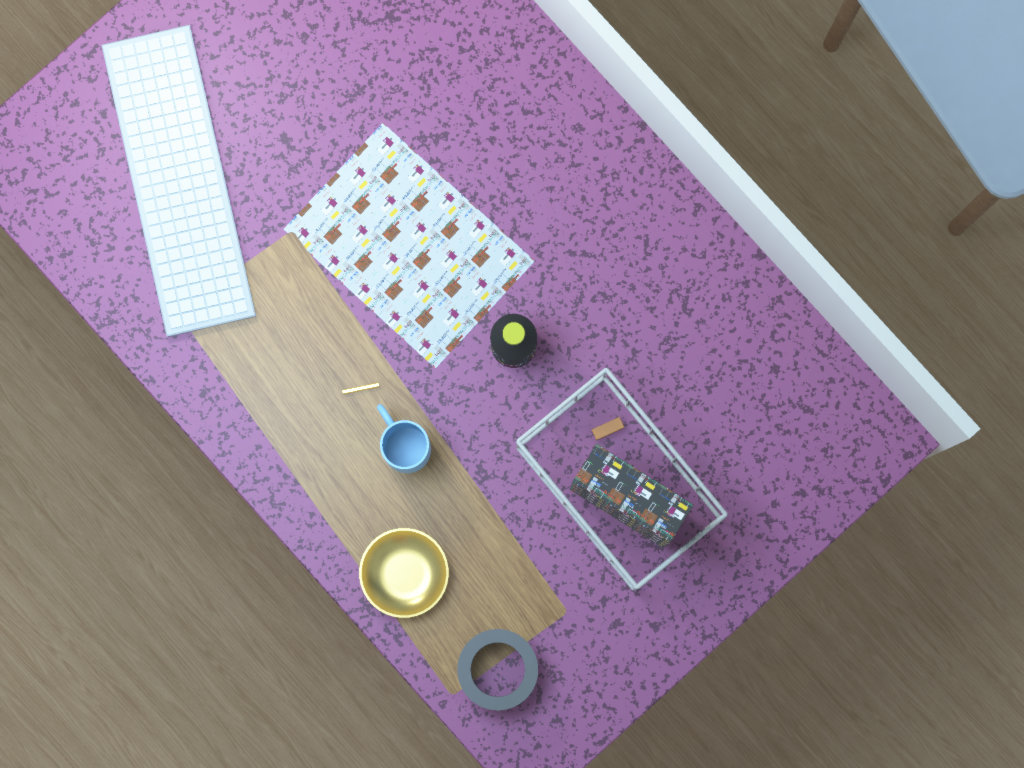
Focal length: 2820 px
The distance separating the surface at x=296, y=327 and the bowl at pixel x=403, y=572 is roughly 0.38 m.
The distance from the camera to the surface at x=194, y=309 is 4.03 m.
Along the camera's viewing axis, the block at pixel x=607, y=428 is 4.01 m out.
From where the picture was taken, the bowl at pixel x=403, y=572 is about 4.00 m away.
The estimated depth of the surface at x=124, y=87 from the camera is 4.05 m.
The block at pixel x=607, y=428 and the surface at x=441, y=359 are 0.26 m apart.
